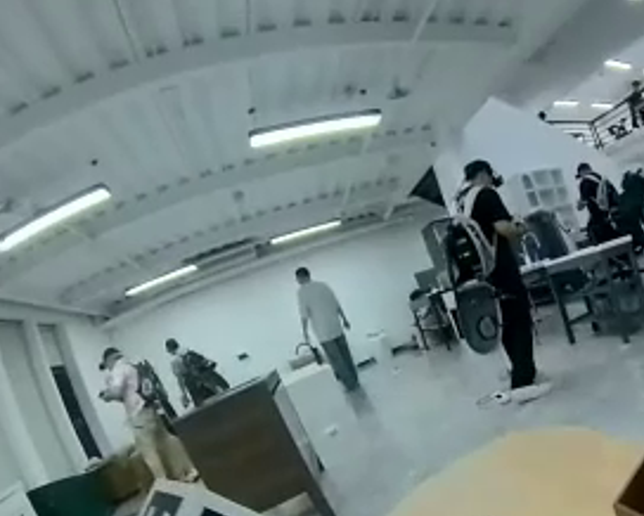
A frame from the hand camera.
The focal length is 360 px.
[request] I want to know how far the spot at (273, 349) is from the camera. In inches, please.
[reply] The spot at (273, 349) sits about 219.7in away.
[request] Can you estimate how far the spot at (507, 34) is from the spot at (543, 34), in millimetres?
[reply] Roughly 294mm.
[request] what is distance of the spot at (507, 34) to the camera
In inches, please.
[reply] Looks like 103.8in.
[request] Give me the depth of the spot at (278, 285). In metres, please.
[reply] It's 5.770m away.
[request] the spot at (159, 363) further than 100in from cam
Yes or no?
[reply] Yes
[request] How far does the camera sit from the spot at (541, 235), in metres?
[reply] About 3.285m.
